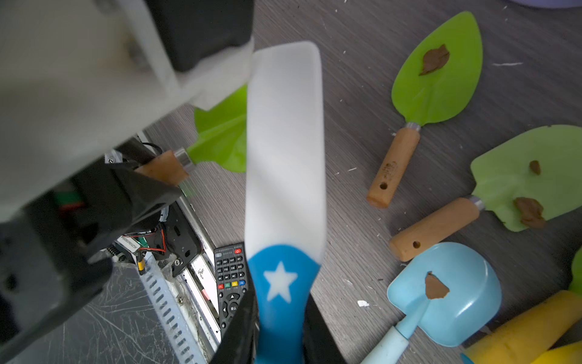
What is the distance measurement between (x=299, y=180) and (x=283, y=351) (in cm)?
5.2

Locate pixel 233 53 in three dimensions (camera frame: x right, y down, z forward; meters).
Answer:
(-0.015, -0.038, 0.064)

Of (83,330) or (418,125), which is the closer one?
(418,125)

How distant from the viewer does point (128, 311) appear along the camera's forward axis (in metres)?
0.310

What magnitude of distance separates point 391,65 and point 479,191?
5.99 inches

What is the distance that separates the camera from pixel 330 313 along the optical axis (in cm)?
23.1

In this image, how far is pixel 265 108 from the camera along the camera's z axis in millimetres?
84

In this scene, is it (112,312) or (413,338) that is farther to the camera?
(112,312)

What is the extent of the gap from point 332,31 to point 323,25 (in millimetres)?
15

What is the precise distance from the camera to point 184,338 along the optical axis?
0.923 ft

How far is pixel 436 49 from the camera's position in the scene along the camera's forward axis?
20.9 cm

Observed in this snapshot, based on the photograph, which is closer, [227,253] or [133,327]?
[227,253]

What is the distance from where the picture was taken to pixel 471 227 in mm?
199

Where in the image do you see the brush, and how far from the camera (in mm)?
(285,142), 82 mm

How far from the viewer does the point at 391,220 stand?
221 millimetres

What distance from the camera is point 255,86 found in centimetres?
8.6

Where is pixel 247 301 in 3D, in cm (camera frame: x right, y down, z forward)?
(-1.2, 4.0, 7.4)

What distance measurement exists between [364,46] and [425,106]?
9.8 cm
